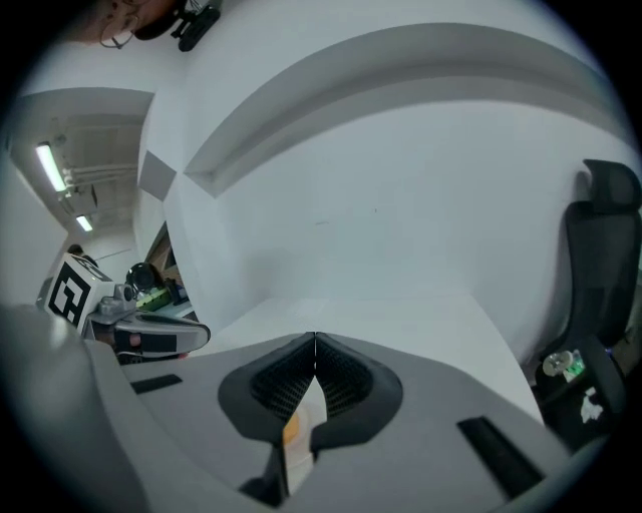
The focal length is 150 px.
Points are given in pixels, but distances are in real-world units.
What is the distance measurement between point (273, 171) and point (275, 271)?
1.305 ft

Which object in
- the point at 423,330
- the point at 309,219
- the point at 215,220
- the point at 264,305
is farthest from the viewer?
the point at 215,220

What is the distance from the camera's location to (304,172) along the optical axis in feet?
1.510

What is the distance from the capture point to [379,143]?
347 millimetres

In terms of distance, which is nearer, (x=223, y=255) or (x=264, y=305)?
(x=264, y=305)

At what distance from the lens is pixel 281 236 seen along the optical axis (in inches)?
22.40

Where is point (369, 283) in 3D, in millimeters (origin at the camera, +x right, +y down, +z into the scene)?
(158, 87, 473)

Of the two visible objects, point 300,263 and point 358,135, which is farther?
point 300,263

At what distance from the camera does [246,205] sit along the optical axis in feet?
1.987

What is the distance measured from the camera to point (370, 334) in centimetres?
34.0

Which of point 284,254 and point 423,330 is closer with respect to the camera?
point 423,330

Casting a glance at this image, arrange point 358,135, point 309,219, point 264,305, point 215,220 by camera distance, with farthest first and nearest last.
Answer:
point 215,220 > point 264,305 > point 309,219 > point 358,135

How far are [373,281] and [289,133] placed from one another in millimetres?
579

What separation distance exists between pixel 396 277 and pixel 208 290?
82.0cm

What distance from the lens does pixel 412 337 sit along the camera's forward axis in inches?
11.41

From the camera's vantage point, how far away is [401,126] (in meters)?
0.308

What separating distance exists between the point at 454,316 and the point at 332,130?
24.45 inches

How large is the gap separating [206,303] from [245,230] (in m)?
0.428

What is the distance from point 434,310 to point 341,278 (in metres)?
0.301

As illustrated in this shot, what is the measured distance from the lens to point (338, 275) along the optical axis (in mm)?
512

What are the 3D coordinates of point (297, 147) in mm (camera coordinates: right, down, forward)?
(-78, -366, 443)

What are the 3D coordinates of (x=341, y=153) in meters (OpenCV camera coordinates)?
(0.062, -0.305, 0.397)

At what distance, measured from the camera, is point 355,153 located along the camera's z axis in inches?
15.04
